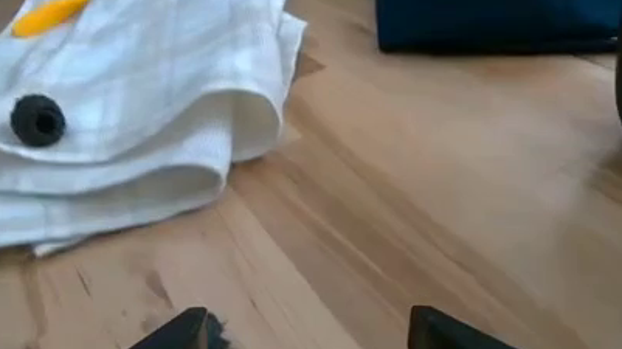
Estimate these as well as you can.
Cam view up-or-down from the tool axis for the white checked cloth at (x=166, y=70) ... up
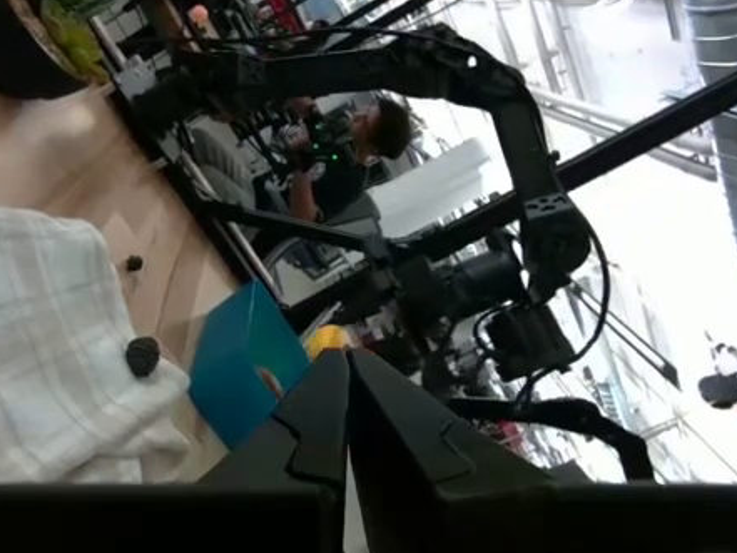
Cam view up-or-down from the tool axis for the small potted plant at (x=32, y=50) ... up
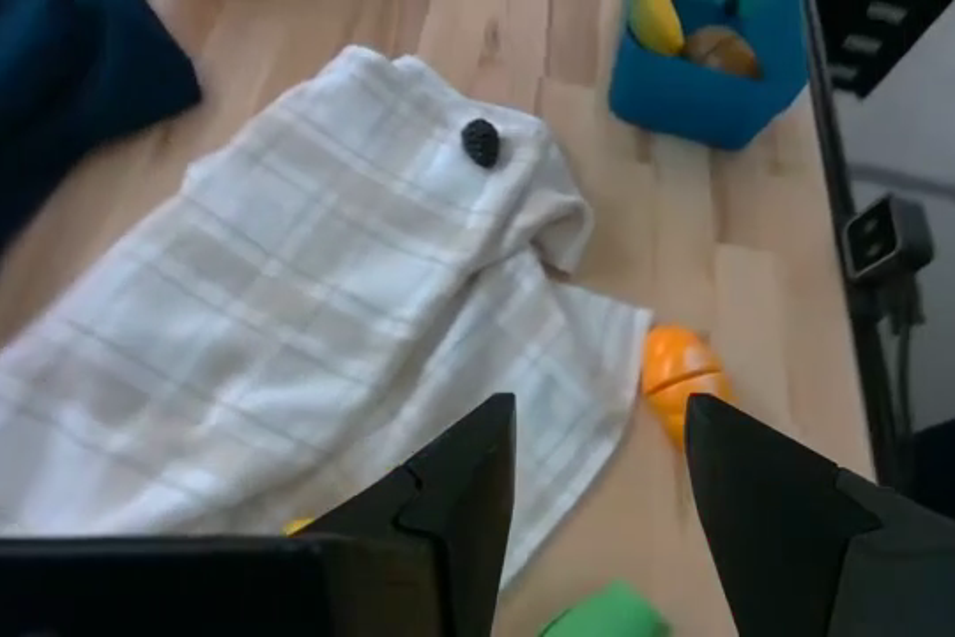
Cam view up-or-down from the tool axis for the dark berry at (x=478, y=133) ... up
